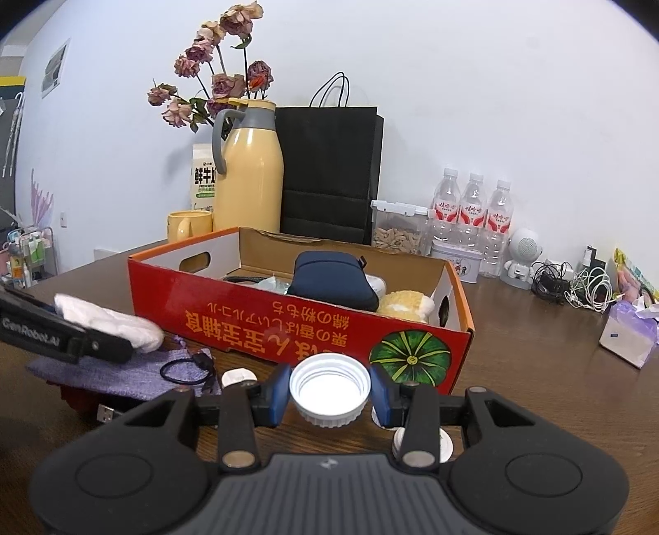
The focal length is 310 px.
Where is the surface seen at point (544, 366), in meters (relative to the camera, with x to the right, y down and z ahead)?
(0.251, 0.082, 0.288)

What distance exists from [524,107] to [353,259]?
0.632 m

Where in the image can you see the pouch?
[124,371]

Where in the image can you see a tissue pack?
(628, 333)

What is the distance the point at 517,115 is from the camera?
0.525m

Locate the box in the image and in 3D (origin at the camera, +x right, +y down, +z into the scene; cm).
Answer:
(288, 325), at (-3.1, 2.2, 22.9)

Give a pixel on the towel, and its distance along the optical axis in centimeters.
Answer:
(111, 323), 16.4 centimeters

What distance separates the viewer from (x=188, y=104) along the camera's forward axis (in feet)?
1.820

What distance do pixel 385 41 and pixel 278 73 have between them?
29.7cm

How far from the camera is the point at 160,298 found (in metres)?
0.265

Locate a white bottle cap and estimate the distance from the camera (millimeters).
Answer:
(330, 391), 132 millimeters

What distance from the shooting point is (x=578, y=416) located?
7.94 inches

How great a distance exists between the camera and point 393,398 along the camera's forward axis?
100 mm

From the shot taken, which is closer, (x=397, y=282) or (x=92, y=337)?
(x=92, y=337)

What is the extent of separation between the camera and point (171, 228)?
52.9cm

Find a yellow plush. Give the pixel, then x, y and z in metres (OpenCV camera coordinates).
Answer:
[406,305], at (0.067, 0.007, 0.266)

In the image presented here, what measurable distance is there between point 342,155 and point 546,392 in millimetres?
556

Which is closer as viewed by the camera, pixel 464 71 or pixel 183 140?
pixel 464 71

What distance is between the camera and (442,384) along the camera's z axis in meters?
0.210

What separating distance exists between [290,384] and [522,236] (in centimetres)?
64.9

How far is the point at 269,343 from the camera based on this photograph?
0.241m

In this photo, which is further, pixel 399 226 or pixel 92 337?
pixel 399 226

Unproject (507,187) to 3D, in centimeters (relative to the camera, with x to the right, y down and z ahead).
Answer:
(39.7, -24.6, 57.2)
